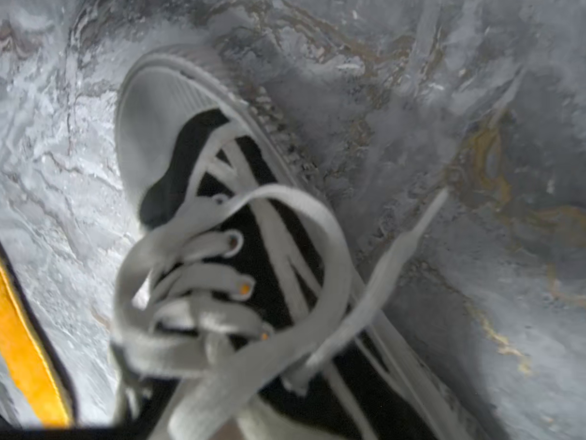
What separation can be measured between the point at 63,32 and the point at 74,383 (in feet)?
0.774

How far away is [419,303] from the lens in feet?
0.474

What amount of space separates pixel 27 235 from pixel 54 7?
15.5 cm

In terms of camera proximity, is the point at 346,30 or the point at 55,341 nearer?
the point at 346,30

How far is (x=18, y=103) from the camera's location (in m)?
0.240

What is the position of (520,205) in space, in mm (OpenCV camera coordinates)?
(89, -5, 126)

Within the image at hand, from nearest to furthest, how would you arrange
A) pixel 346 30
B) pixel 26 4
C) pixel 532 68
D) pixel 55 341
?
pixel 532 68 < pixel 346 30 < pixel 26 4 < pixel 55 341

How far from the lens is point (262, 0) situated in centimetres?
15.9

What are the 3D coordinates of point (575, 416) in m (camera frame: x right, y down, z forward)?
(0.111, 0.072, 0.126)

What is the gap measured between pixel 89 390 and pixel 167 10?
25.0 cm

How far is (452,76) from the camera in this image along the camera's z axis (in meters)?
0.131

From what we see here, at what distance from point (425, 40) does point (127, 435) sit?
6.28 inches

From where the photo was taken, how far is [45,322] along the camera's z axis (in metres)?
0.260

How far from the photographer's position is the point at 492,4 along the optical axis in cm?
12.3

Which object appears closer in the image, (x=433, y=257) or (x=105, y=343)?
(x=433, y=257)

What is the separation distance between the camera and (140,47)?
0.624 feet

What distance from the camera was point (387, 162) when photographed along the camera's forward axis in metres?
0.144

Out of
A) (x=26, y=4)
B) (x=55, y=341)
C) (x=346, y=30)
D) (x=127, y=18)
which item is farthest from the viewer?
(x=55, y=341)

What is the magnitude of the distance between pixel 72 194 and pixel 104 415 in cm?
15.3

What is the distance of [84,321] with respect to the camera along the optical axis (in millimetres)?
236

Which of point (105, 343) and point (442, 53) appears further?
point (105, 343)

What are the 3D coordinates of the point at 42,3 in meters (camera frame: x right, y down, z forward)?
(-0.168, -0.135, 0.218)

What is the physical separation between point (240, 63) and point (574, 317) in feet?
0.586
